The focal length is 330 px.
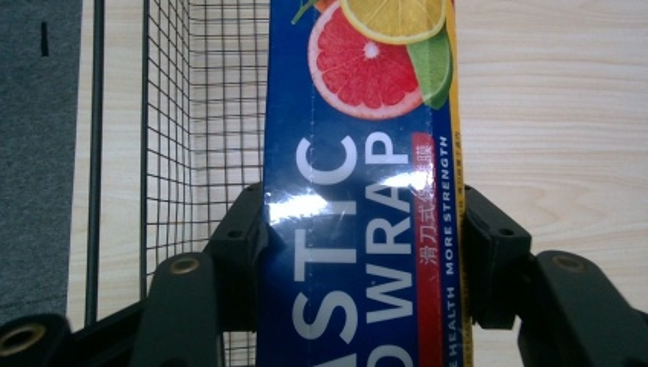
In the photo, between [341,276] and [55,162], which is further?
[55,162]

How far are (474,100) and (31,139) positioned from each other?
1111 millimetres

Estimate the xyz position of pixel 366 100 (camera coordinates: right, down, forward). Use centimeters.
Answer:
(1.0, -1.8, 7.3)

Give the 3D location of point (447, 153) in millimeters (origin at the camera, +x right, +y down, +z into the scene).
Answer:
(27, -6, 71)

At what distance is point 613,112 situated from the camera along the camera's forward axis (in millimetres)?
277

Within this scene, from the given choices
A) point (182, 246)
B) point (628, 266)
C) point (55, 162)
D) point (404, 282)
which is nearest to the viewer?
point (404, 282)

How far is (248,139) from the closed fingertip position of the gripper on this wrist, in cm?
15.5

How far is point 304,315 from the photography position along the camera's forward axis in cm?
6.7

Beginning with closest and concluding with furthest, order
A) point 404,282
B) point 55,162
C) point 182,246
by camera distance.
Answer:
point 404,282, point 182,246, point 55,162

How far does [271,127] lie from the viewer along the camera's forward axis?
0.238 ft

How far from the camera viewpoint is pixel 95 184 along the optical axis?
0.408 feet

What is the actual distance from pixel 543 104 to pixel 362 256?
0.281 meters

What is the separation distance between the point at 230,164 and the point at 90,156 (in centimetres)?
12.1

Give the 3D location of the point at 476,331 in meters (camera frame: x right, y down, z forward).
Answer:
(0.115, 0.111, 0.247)

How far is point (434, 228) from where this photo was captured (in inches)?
2.71

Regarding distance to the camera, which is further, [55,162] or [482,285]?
[55,162]

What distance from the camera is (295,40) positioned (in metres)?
0.075

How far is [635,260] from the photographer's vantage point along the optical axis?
0.264 m

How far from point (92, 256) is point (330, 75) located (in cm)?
11.3

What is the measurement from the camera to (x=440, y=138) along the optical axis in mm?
71

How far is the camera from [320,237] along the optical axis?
6.9 centimetres

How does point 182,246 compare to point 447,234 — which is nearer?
point 447,234

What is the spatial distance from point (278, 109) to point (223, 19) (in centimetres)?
22.5

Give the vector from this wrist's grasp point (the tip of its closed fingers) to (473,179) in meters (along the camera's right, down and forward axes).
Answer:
(0.108, -0.009, 0.148)

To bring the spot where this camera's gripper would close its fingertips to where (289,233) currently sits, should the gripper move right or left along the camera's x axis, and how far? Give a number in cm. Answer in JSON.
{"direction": "left", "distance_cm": 1.8}

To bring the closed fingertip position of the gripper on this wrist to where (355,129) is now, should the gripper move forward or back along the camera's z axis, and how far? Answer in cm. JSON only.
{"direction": "back", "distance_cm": 4.1}
